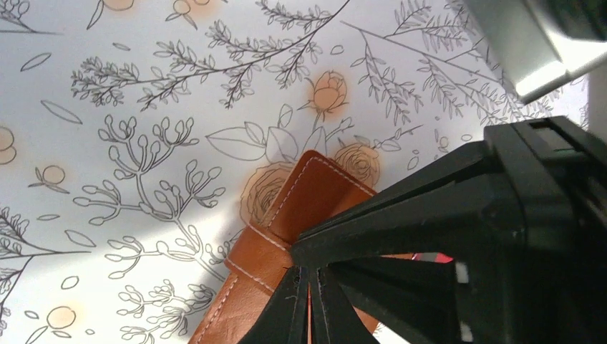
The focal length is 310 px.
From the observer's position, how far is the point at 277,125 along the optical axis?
0.14 meters

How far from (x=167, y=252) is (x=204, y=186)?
31 millimetres

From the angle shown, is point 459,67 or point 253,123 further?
point 459,67

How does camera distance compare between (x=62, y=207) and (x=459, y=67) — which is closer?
(x=62, y=207)

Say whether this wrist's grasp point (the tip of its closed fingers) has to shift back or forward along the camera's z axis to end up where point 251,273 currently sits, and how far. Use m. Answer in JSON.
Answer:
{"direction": "forward", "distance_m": 0.032}

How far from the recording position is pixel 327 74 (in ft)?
0.48

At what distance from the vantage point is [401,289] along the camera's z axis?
0.376ft

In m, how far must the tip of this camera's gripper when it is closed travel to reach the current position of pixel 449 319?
0.05

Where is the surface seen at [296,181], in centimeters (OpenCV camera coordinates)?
(-0.3, 0.4, 13.1)

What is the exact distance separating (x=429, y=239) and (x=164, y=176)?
10.2 cm

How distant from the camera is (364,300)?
0.11 meters

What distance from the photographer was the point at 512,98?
7.31 inches

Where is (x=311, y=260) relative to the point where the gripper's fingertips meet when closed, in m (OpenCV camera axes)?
(0.001, 0.000, 0.024)

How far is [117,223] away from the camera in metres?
0.12

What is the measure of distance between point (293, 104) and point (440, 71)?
86mm

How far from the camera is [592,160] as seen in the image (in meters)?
0.08

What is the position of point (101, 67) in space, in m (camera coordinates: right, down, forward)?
(-0.077, -0.039, 0.115)

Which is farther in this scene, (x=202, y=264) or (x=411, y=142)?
(x=411, y=142)

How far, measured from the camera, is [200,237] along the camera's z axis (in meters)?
0.13

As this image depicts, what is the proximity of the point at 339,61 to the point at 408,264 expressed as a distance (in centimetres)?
9.6

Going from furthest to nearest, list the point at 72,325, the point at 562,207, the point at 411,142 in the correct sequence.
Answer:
1. the point at 411,142
2. the point at 72,325
3. the point at 562,207

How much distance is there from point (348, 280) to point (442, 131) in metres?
0.10

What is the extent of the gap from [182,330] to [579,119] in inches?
10.70

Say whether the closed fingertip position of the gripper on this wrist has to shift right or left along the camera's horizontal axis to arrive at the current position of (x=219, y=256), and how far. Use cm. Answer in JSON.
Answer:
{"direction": "left", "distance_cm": 4.0}

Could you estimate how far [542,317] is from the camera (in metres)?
0.07

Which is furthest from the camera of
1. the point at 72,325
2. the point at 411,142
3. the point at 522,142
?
the point at 411,142

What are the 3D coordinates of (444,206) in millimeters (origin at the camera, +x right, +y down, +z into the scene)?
(37, 9, 83)
